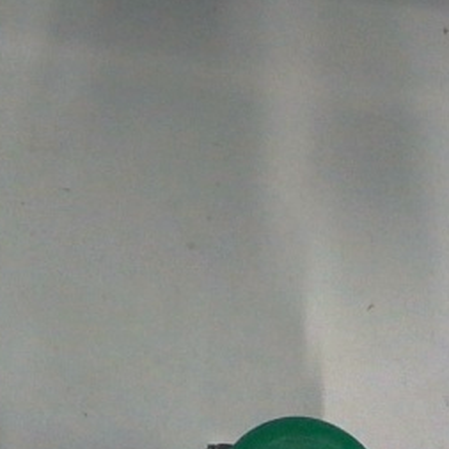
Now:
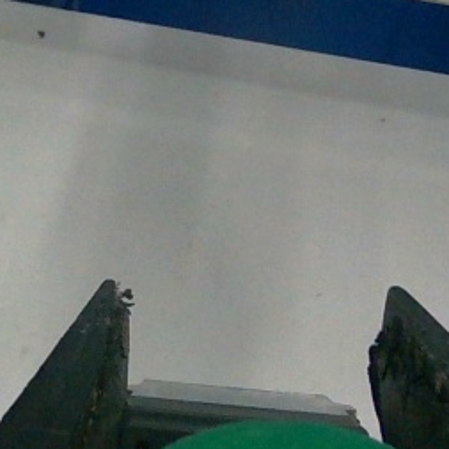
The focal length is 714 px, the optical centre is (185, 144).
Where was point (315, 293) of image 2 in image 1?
[366, 304]
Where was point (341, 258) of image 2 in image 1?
[399, 246]
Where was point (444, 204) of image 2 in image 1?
out of view
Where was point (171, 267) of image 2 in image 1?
[167, 281]
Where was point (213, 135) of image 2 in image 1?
[213, 74]
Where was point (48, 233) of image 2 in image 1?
out of view
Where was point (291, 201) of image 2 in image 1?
[326, 165]
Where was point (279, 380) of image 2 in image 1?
hidden
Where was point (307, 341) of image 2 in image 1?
[361, 379]
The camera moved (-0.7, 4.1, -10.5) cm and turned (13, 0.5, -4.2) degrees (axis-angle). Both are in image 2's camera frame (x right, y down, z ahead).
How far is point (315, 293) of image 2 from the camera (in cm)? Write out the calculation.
In image 1: (366, 304)
Lens distortion: small
With the camera's turn undone = (366, 304) rotated by (-13, -0.5, 4.2) degrees = (355, 500)
Disparity in y = 500 − 293 = 207 px
Pixels from centre = 500 − 144 = 356 px
Depth = (focal length × move down − pixels from centre × move ahead) / disparity = (714 × 4.1 − 356 × (-10.5)) / 207 = (2927.4 − (-3738)) / 207 = 6665.4 / 207 = 32.2 cm
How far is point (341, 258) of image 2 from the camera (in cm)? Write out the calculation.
In image 1: (399, 246)
Lens distortion: small
With the camera's turn undone = (399, 246) rotated by (-13, -0.5, 4.2) degrees = (391, 436)
Disparity in y = 436 − 258 = 178 px
Pixels from centre = 436 − 144 = 292 px
Depth = (focal length × move down − pixels from centre × move ahead) / disparity = (714 × 4.1 − 292 × (-10.5)) / 178 = (2927.4 − (-3066)) / 178 = 5993.4 / 178 = 33.7 cm
